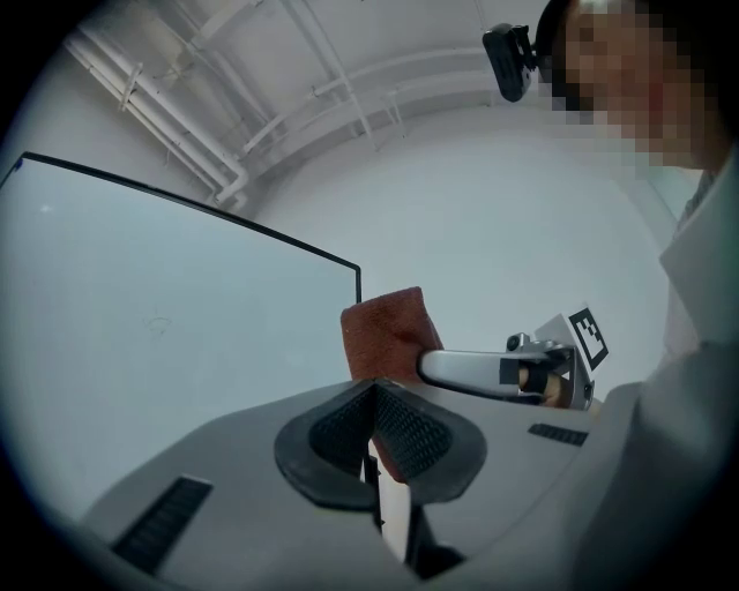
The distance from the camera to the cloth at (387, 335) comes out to 5.1 inches.
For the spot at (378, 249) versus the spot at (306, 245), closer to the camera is the spot at (306, 245).
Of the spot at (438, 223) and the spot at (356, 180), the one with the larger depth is the spot at (356, 180).
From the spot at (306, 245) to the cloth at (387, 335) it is 15.7 inches.
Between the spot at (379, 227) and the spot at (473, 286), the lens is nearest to the spot at (473, 286).
